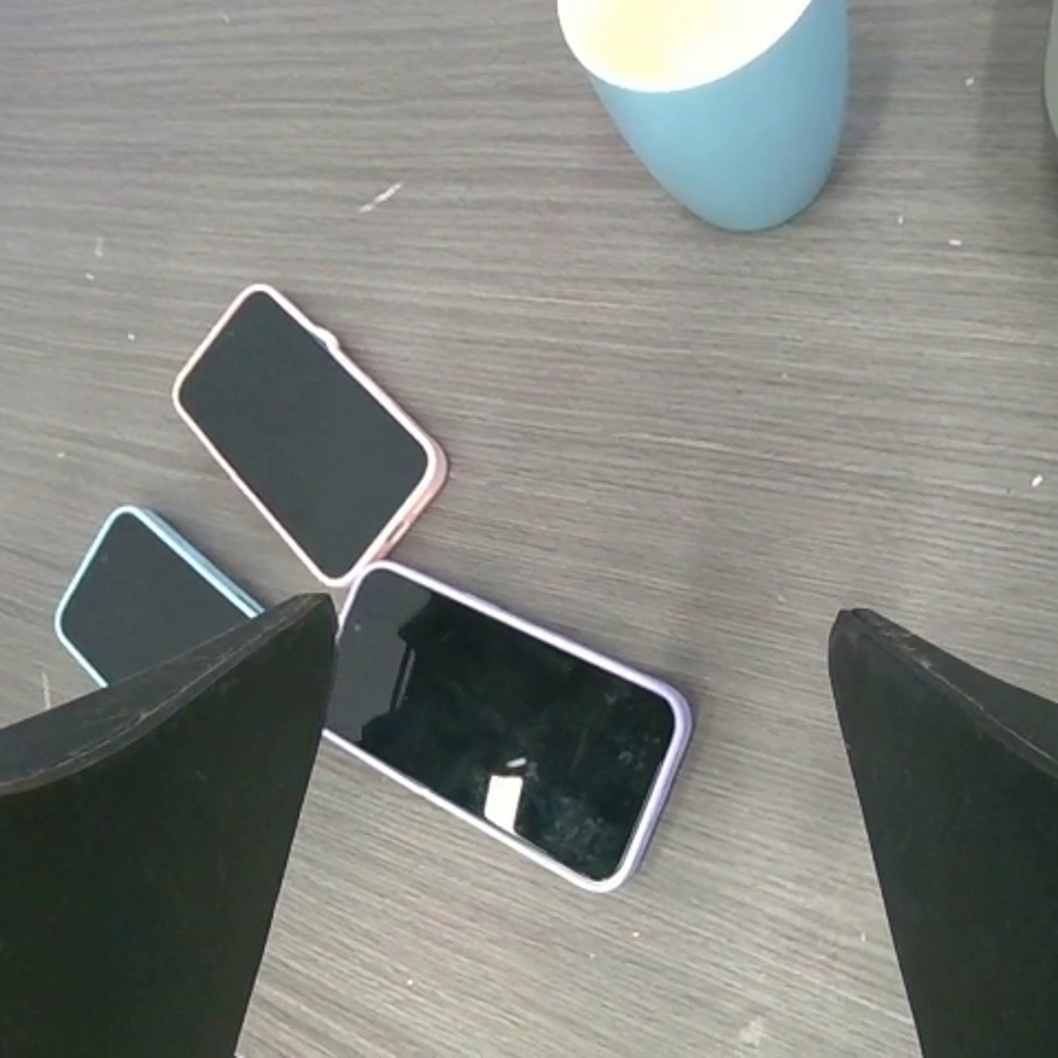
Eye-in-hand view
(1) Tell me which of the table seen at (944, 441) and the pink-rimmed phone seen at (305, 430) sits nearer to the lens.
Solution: the table
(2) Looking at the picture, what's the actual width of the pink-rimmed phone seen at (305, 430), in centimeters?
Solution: 7.6 centimeters
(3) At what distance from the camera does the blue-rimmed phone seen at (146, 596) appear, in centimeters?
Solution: 39.3 centimeters
